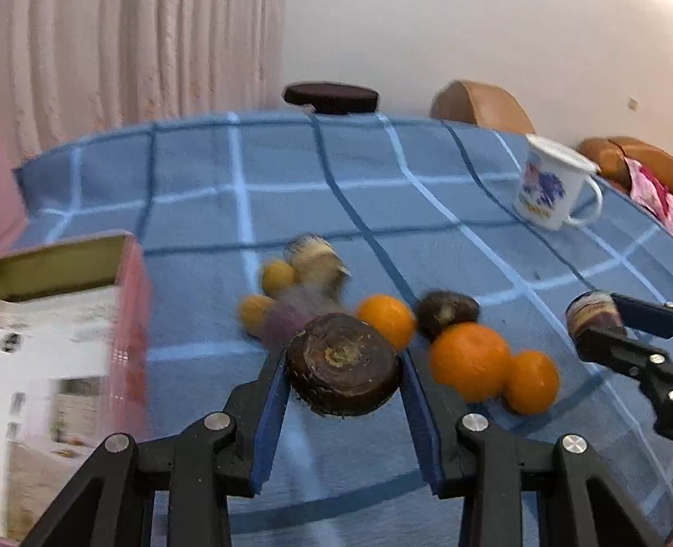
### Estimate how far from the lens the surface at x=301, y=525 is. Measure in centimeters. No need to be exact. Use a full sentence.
Measured from the camera, the surface at x=301, y=525 is 12 cm away.

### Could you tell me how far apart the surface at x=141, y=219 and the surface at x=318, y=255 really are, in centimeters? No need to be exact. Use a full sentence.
The actual distance between the surface at x=141, y=219 and the surface at x=318, y=255 is close to 20 cm.

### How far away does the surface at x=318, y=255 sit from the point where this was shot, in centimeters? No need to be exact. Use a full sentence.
The z-distance from the camera to the surface at x=318, y=255 is 23 cm.

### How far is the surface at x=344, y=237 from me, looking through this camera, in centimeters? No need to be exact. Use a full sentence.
The surface at x=344, y=237 sits 31 cm from the camera.

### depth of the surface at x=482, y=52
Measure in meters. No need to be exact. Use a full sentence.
Relative to the camera, the surface at x=482, y=52 sits at a depth of 1.97 m.

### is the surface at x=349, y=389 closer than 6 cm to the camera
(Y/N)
N.

